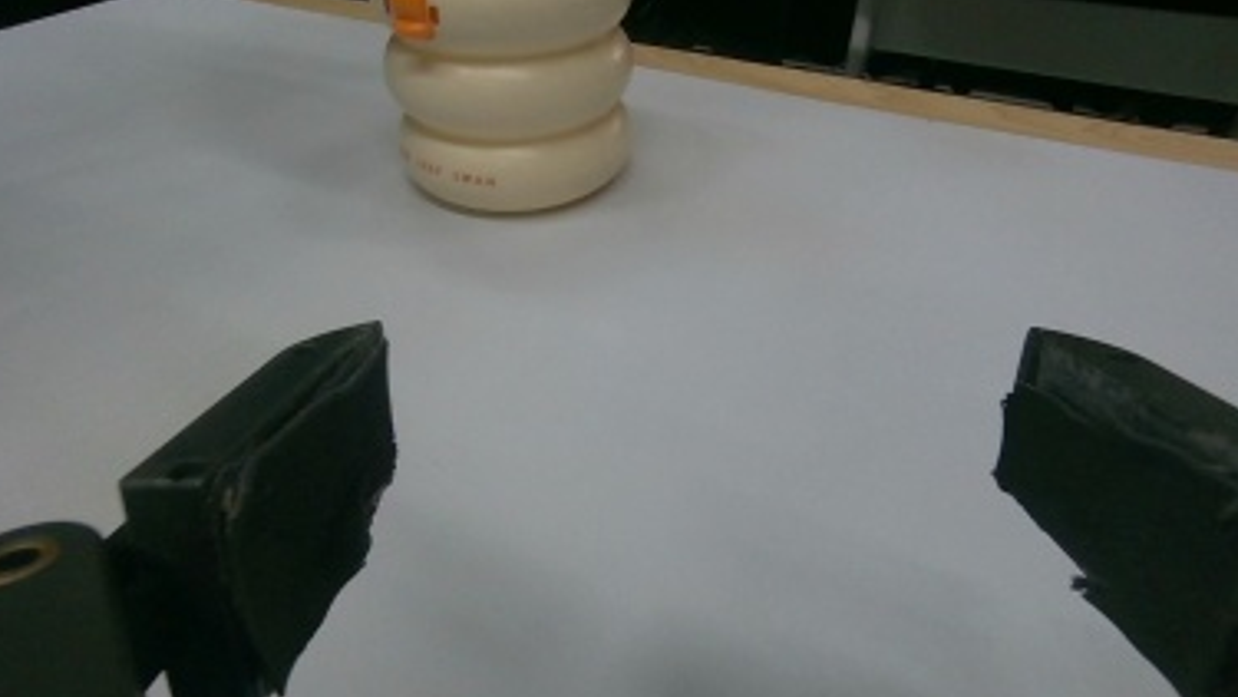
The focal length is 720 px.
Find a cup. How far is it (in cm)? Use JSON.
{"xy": [500, 1], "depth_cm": 24.5}
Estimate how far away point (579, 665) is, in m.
0.155
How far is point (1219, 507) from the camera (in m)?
0.062
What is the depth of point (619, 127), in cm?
30.8
